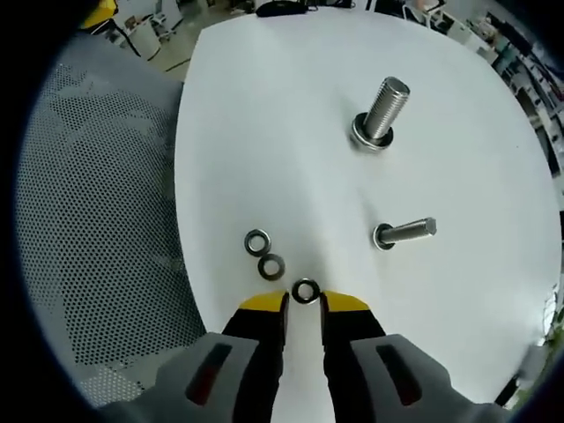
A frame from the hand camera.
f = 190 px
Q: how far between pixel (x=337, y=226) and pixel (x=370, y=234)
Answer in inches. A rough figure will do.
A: 1 in
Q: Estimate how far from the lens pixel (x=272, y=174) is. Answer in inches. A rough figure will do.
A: 6 in
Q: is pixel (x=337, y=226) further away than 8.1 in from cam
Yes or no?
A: no
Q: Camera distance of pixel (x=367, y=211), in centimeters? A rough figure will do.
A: 14 cm
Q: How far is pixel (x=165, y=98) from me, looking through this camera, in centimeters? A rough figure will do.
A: 17 cm
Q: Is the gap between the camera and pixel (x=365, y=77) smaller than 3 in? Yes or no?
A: no
